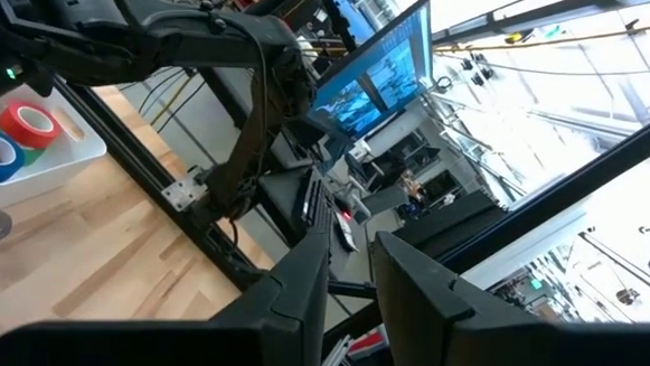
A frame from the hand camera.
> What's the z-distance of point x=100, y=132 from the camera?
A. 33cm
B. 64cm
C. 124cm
B
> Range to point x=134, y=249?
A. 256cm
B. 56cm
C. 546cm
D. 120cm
B
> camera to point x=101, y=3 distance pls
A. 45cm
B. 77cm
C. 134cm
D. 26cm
D
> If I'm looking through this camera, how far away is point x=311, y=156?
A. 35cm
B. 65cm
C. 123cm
C
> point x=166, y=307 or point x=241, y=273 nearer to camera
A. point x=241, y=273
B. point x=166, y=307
B
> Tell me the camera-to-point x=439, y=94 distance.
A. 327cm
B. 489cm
B
